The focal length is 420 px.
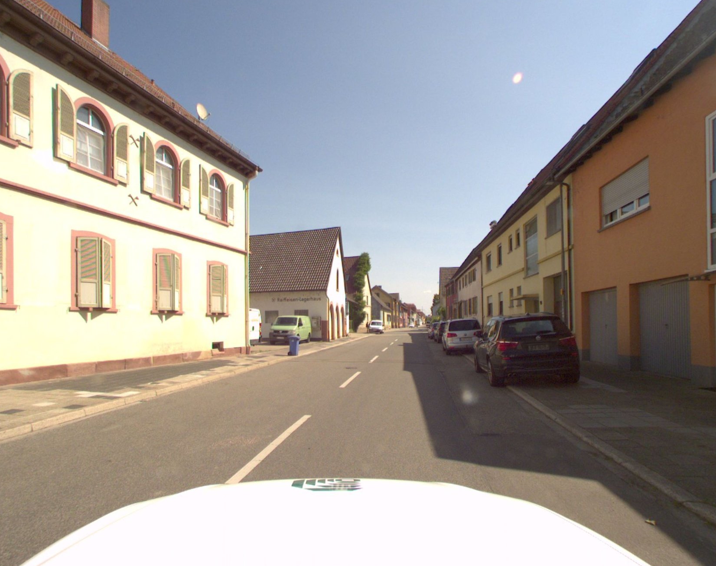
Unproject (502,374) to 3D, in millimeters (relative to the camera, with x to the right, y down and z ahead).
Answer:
(3138, 2026, 9550)

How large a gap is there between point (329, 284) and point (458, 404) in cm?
2614

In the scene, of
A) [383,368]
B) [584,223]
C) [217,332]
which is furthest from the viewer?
[217,332]

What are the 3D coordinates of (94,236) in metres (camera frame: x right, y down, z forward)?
(-7.30, -1.27, 11.07)

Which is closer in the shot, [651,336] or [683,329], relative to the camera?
[683,329]

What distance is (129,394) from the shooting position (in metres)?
7.82

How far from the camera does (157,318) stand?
1313cm

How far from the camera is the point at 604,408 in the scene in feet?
23.7

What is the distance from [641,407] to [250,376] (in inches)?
355

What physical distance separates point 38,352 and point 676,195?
15.2 meters

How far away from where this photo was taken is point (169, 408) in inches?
281

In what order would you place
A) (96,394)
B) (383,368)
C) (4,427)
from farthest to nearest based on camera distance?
(383,368)
(96,394)
(4,427)

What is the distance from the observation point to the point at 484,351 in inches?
434

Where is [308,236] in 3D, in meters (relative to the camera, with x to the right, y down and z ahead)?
(-4.74, -4.14, 38.75)

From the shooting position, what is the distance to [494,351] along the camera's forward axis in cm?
985

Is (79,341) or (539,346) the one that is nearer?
(539,346)

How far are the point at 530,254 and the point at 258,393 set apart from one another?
16974 millimetres

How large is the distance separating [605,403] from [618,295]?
20.2ft

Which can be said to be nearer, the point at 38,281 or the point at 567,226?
the point at 38,281

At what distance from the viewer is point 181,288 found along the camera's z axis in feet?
47.3

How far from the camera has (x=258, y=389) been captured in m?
9.24

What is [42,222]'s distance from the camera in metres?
9.68

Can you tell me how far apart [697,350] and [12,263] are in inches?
594
